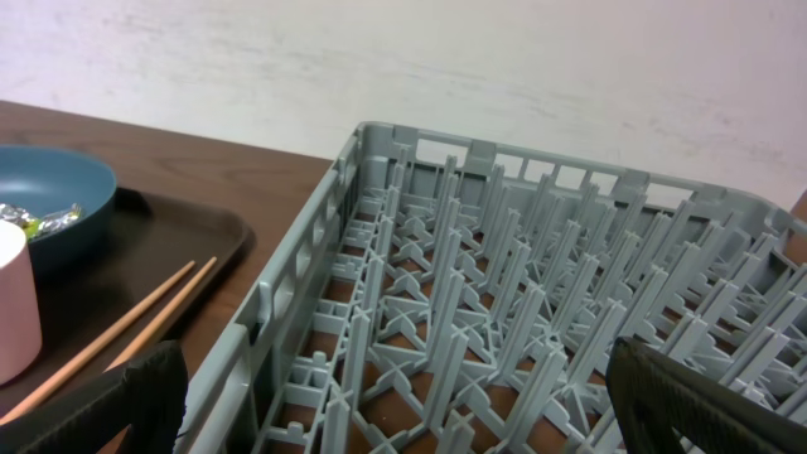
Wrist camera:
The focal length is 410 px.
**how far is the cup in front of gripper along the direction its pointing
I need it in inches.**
Roughly 4.8 inches ahead of the tips.

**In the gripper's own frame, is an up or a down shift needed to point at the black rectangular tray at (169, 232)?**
Go down.

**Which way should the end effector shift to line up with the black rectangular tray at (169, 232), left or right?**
My answer: left.

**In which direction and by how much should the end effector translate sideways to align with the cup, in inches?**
Close to 9.0 inches to the left.

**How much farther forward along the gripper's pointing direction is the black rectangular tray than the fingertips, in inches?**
It's 11.2 inches.

